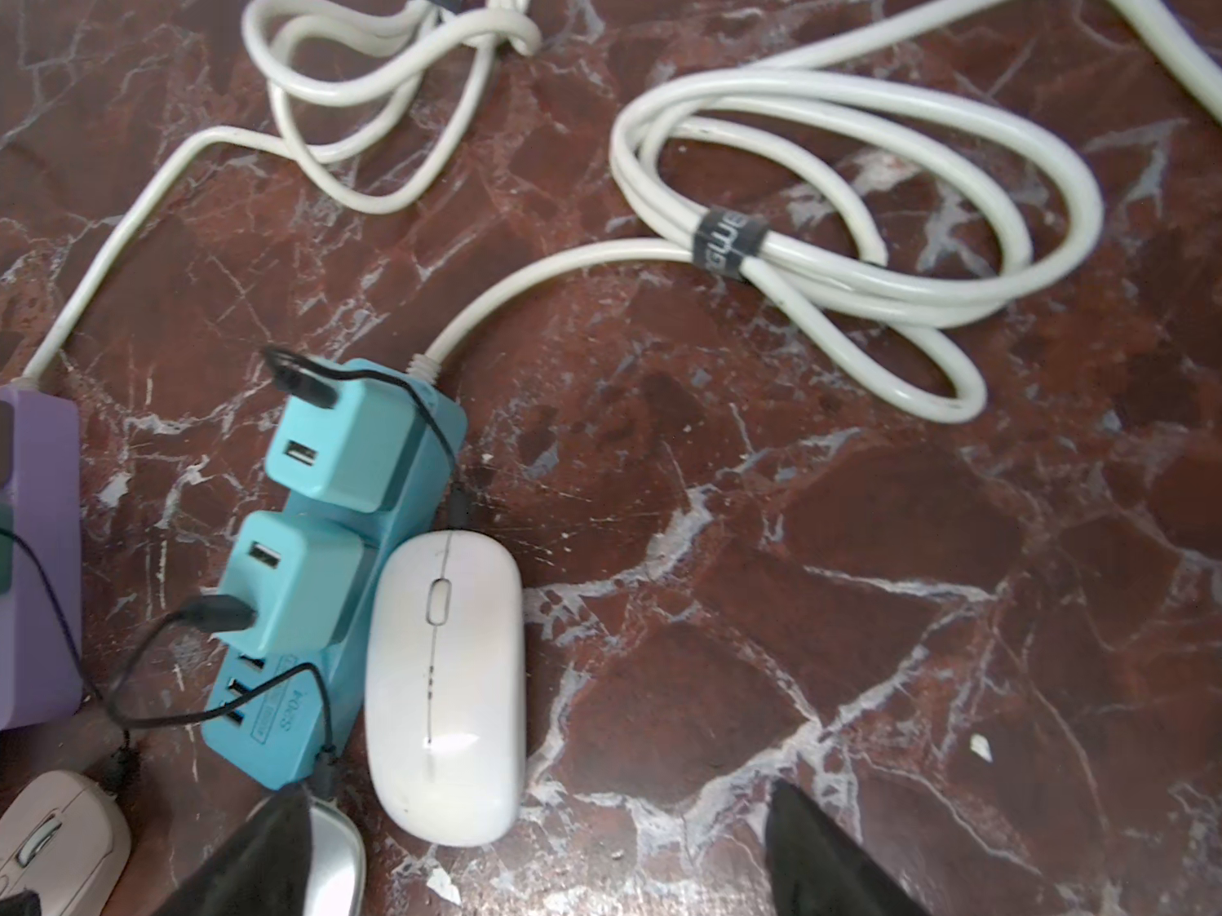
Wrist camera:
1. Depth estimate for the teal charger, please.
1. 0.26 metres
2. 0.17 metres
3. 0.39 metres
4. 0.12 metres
2
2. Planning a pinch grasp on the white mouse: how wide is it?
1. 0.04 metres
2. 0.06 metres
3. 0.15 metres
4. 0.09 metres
2
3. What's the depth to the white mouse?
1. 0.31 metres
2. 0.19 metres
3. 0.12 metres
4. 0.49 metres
2
